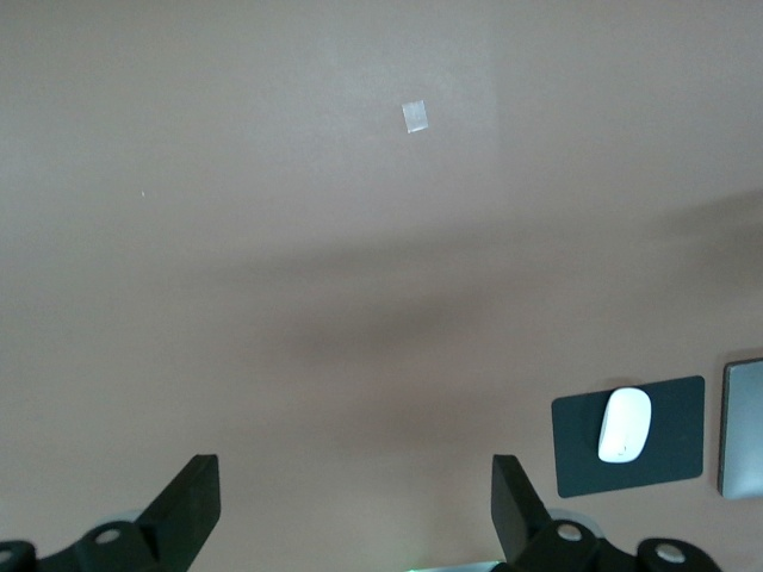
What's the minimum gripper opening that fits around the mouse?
6.2 centimeters.
